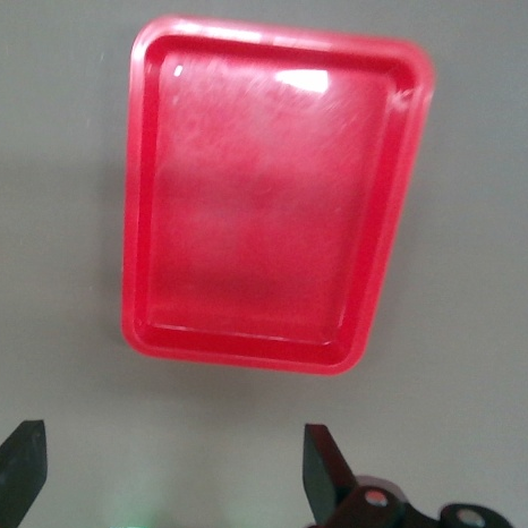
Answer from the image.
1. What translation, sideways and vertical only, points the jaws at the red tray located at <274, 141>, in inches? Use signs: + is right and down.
(3, -6)
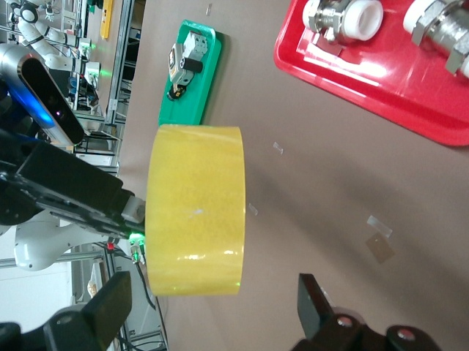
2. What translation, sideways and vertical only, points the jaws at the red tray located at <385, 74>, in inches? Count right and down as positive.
(7, -6)
